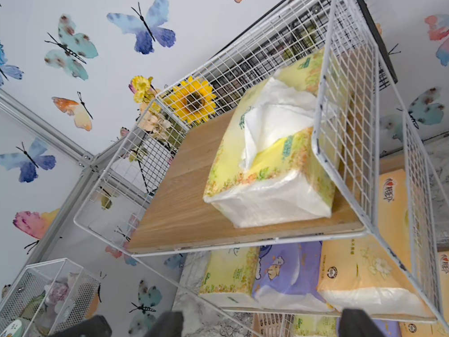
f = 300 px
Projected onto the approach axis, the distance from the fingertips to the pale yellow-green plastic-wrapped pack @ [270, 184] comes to 9.6 centimetres.
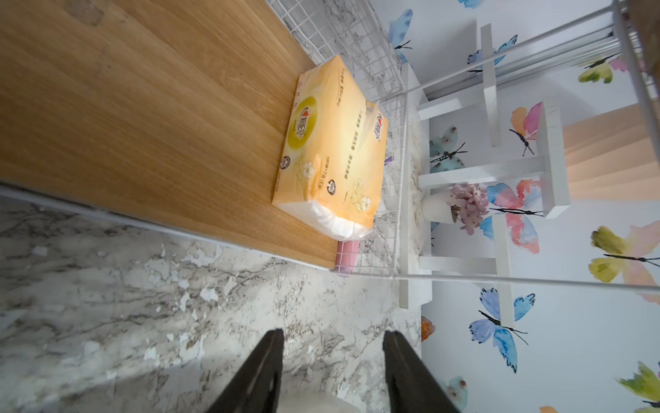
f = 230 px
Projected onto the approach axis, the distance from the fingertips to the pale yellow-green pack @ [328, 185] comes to 9.7 centimetres.
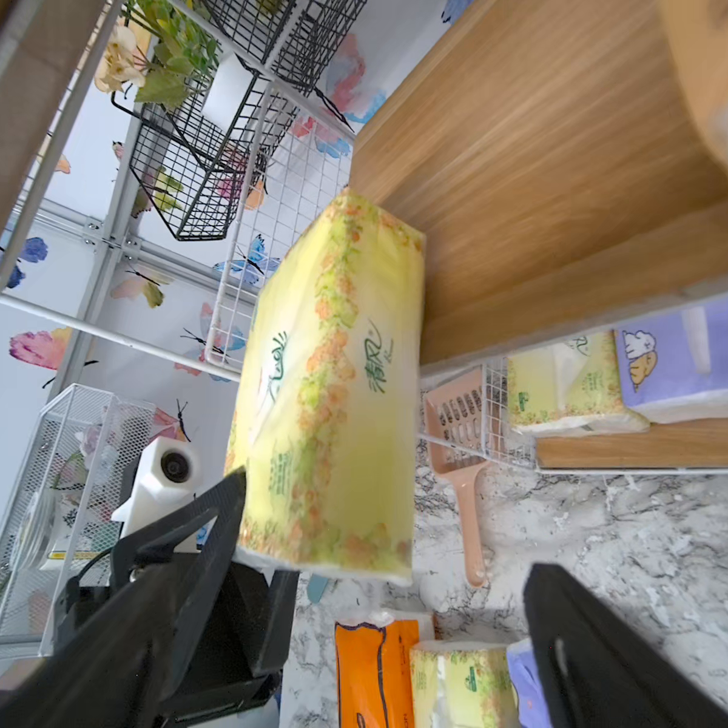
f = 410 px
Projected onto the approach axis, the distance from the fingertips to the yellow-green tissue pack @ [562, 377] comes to 21.9 centimetres.
